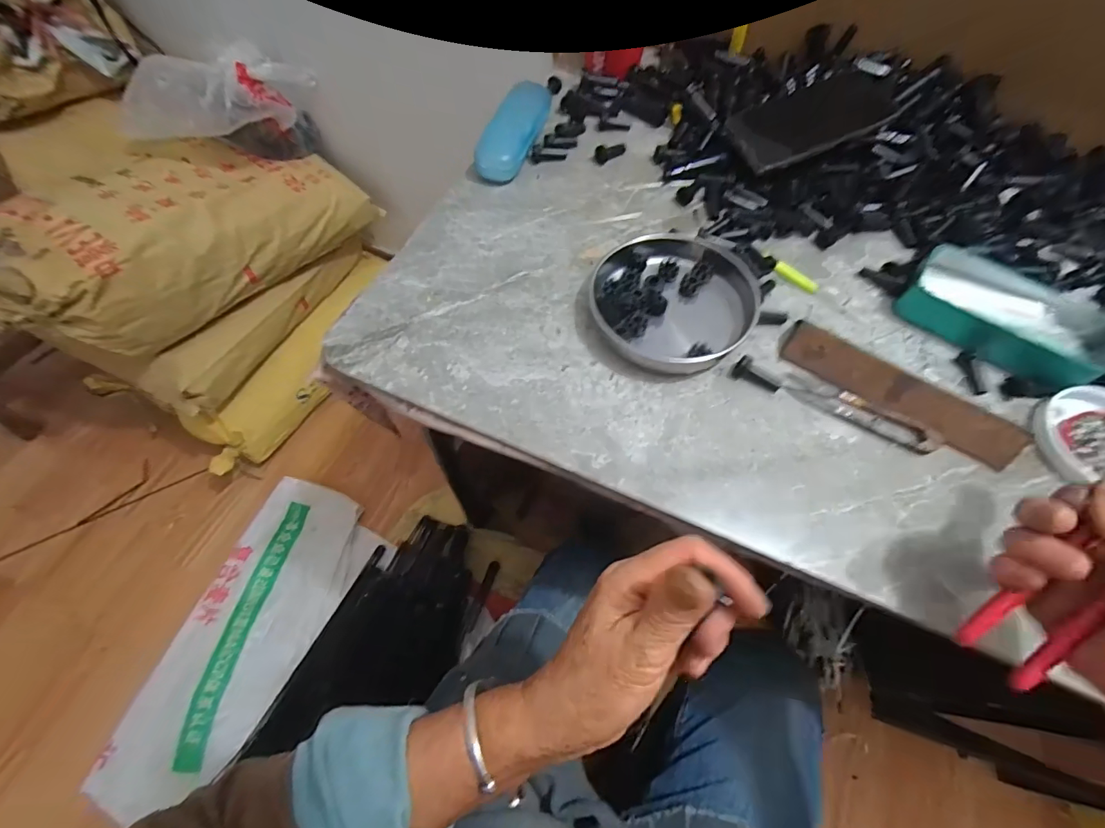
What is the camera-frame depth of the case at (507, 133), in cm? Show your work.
Opposite edges: (541, 84), (483, 180)
Physical size parallel to the image plane ≈ 12.4 cm
Size in the image = √((541 - 483)² + (180 - 84)²) = 112 px
Focal length ≈ 470 px
Distance from the camera = focal length · physical size / size in the image = 470 · 12.4 / 112 = 52.0 cm
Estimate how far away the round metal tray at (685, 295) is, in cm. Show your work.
Opposite edges: (588, 302), (761, 302)
Physical size parallel to the image plane ≈ 15.2 cm
Size in the image = 761 - 588 = 173 px
Distance from the camera = focal length · physical size / size in the image = 470 · 15.2 / 173 = 41.3 cm
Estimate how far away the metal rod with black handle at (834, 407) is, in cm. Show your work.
Opposite edges: (735, 362), (938, 447)
Physical size parallel to the image plane ≈ 17.6 cm
Size in the image = √((938 - 735)² + (447 - 362)²) = 220 px
Distance from the camera = focal length · physical size / size in the image = 470 · 17.6 / 220 = 37.6 cm
